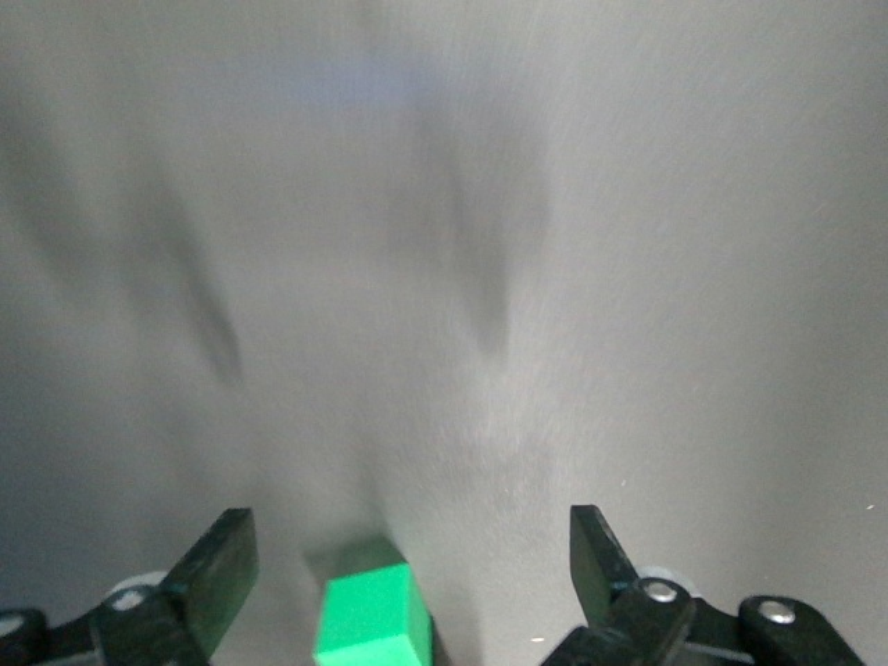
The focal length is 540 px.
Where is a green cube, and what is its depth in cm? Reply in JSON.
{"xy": [375, 616], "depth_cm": 20.8}
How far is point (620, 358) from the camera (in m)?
0.200
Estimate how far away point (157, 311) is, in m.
0.180
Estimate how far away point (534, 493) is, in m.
0.222
